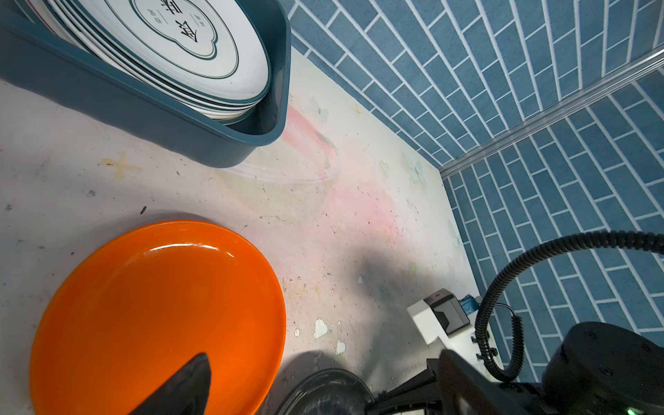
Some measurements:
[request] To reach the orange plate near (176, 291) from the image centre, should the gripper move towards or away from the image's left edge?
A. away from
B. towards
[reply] B
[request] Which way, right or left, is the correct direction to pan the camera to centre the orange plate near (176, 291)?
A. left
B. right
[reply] A
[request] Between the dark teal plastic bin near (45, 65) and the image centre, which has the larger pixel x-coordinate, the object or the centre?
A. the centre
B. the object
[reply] A
